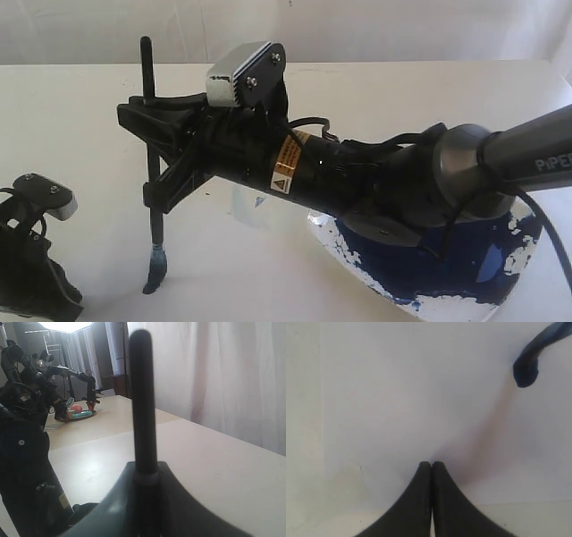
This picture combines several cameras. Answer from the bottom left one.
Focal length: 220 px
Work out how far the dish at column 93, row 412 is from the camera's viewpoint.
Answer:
1604mm
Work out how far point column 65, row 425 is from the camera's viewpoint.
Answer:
1347mm
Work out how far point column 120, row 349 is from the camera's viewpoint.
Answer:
3470mm
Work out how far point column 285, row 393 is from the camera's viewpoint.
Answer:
679mm
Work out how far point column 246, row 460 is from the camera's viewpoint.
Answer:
610mm
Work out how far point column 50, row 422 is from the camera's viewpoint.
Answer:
1480mm
